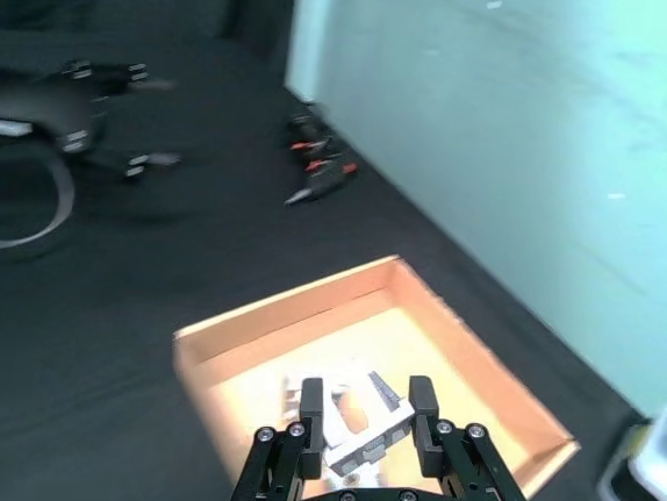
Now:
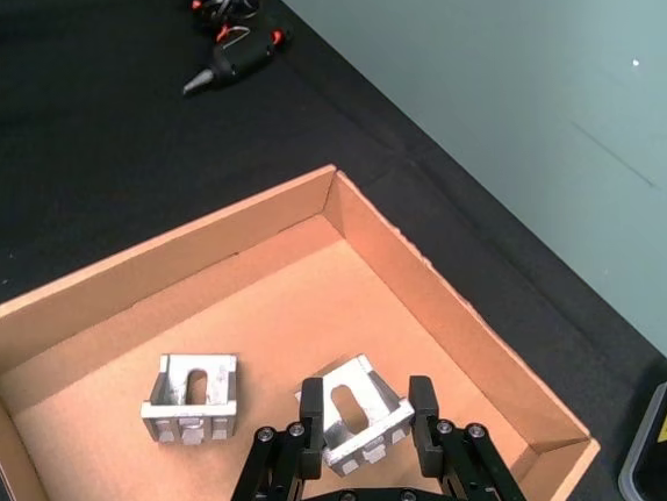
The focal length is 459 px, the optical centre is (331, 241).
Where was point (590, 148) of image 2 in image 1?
[589, 258]
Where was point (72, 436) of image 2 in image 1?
[234, 408]
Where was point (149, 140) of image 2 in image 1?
[267, 233]
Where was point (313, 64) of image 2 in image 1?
[373, 187]
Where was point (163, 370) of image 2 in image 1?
[288, 374]
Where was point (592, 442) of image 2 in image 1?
[571, 443]
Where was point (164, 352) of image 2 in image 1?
[284, 367]
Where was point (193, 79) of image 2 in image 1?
[293, 195]
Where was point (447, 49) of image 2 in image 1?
[471, 177]
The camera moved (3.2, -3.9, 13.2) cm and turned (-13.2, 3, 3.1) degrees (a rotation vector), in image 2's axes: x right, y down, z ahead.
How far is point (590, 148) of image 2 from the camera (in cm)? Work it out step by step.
In image 1: (589, 258)
Lens distortion: small
With the camera's turn undone = (589, 258) rotated by (13.2, -3, -3.1) degrees = (561, 139)
Disparity in x = 561 - 590 = -29 px
Pixels from centre = 561 - 331 = 230 px
Depth = (focal length * move right - pixels from centre * move ahead) / disparity = (459 * 3.2 - 230 * 13.2) / (-29) = (1468.8 - 3036) / (-29) = -1567.2 / (-29) = 54.0 cm
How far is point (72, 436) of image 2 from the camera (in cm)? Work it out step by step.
In image 1: (234, 408)
Lens distortion: small
With the camera's turn undone = (234, 408) rotated by (13.2, -3, -3.1) degrees = (221, 302)
Disparity in x = 221 - 72 = 149 px
Pixels from centre = 221 - 331 = -110 px
Depth = (focal length * move right - pixels from centre * move ahead) / disparity = (459 * 3.2 - (-110) * 13.2) / 149 = (1468.8 - (-1452)) / 149 = 2920.8 / 149 = 19.6 cm
